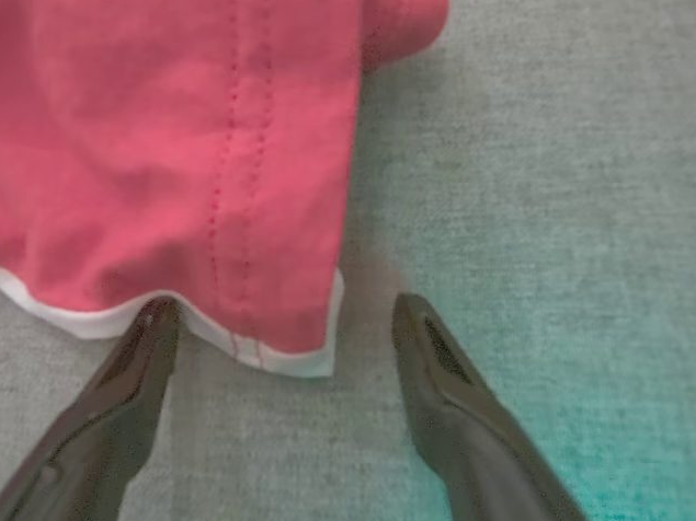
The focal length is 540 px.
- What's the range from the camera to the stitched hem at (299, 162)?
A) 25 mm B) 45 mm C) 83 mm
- C
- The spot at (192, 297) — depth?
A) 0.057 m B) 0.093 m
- B
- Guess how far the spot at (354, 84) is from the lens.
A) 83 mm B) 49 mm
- A
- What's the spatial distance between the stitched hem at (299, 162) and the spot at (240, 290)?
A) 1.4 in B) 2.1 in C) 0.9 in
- C
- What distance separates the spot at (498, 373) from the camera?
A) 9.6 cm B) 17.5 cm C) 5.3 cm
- A
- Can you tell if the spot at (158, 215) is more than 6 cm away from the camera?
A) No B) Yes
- B
